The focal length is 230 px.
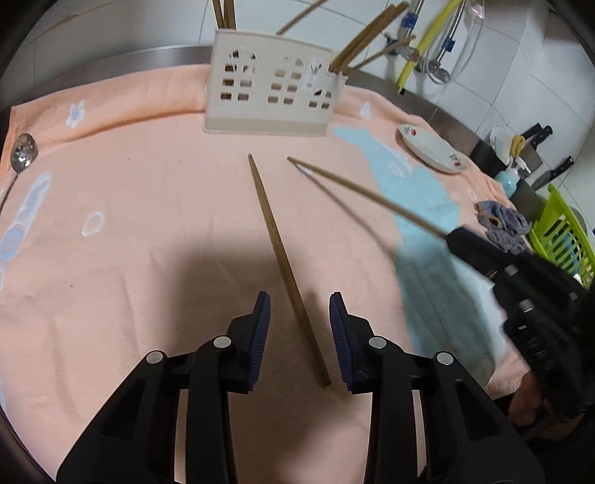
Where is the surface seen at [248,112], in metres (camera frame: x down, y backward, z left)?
(-0.169, -0.264, 0.067)

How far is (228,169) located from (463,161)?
0.524 meters

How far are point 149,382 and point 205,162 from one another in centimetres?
22.3

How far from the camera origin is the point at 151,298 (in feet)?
0.405

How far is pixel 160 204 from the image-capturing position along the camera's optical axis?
6.79 inches

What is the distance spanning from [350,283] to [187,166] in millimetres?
198

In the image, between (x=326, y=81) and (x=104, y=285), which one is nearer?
(x=104, y=285)

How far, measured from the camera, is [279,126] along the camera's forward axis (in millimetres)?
296

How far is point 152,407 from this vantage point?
0.043 m

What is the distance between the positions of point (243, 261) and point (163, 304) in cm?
6.6

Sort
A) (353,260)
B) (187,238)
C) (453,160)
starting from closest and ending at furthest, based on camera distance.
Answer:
(187,238) → (353,260) → (453,160)

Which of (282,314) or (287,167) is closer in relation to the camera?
(282,314)

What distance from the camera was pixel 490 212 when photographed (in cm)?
34.0

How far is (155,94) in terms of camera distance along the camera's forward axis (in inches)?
9.28

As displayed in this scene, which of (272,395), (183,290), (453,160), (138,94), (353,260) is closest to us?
(272,395)

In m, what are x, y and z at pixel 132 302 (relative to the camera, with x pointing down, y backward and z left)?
(0.040, -0.117, 0.110)

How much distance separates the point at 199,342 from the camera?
11.8 cm

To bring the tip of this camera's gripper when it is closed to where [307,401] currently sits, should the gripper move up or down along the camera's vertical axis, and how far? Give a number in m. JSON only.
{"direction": "down", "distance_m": 0.061}

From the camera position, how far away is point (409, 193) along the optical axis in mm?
305

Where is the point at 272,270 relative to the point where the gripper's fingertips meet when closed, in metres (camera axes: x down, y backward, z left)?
(-0.013, -0.034, 0.020)

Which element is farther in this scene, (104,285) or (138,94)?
(138,94)

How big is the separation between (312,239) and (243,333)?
0.392 ft

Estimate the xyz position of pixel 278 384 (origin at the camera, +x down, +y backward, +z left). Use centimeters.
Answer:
(8.4, -11.5, 1.3)

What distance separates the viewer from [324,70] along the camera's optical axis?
243 millimetres

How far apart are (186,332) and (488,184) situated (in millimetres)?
636

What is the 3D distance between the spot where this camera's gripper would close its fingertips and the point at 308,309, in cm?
2.6

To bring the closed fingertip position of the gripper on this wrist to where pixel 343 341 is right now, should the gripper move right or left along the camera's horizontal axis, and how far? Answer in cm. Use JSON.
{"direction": "right", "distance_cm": 1.8}
